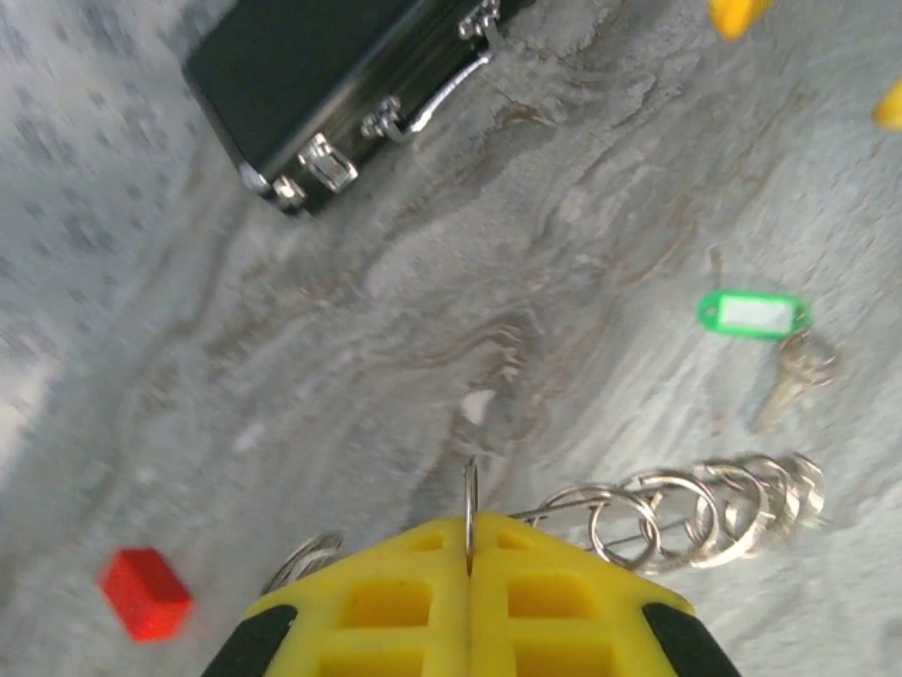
> What vertical offset, in the gripper frame, lies between the case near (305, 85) and the gripper's approach axis?
1: down: 6.6cm
2: up: 6.6cm
2
> Please estimate the fingertips' distance from the key near (806, 358).
1: 22.7cm
2: 45.6cm
1
> How far is the case displaced sideways from the gripper fingers?
1: left: 11.1cm
2: right: 11.1cm
1
> Camera view: the bright green tag left or right of the gripper?
1: right
2: left
1
> Distance from the jaw tips to the bright green tag along the approach axis?
1: 18.3cm
2: 101.5cm
3: 32.4cm
4: 57.4cm
1
